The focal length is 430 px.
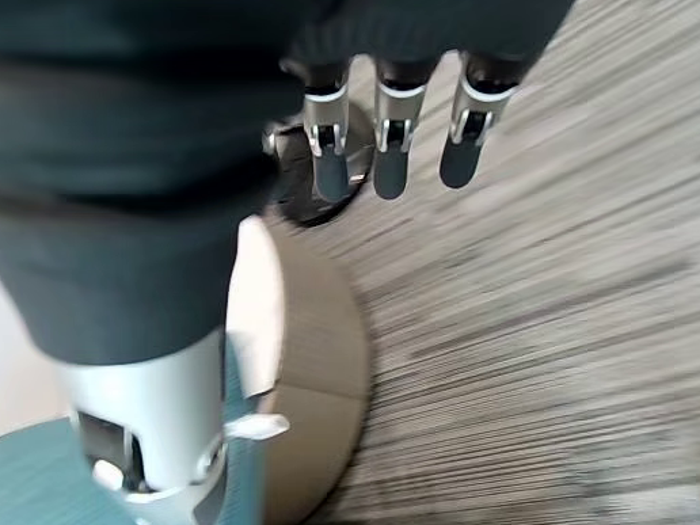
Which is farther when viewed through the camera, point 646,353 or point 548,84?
point 548,84

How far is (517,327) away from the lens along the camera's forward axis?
25.24 inches

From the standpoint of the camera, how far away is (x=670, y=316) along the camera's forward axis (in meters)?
0.55

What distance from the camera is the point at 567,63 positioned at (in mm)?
755

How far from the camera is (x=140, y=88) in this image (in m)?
0.05

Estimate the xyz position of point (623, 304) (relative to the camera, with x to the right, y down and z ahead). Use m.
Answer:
(0.345, 0.055, 0.584)

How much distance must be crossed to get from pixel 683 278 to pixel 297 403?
0.50 meters

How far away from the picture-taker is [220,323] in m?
0.12

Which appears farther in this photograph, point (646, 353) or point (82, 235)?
point (646, 353)

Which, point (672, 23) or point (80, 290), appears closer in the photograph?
point (80, 290)

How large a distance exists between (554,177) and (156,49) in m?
0.73

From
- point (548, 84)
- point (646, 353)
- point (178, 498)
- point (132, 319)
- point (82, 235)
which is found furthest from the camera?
point (548, 84)

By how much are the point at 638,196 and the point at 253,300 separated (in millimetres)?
539

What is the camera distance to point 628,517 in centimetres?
50.4

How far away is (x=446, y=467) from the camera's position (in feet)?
2.04

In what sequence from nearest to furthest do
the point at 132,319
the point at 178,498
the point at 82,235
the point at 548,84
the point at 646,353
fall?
1. the point at 82,235
2. the point at 132,319
3. the point at 178,498
4. the point at 646,353
5. the point at 548,84

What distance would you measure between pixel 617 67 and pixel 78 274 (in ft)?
2.73

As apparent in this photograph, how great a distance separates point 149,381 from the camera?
11.8 centimetres

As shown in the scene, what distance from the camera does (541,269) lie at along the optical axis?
65.4 cm

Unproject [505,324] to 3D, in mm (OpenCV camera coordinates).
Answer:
(225, 92, 652)

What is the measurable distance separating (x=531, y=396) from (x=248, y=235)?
476 mm

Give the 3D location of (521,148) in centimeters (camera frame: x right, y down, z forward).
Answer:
(27.7, -18.5, 74.3)

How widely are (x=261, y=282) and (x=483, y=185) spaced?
0.41 metres
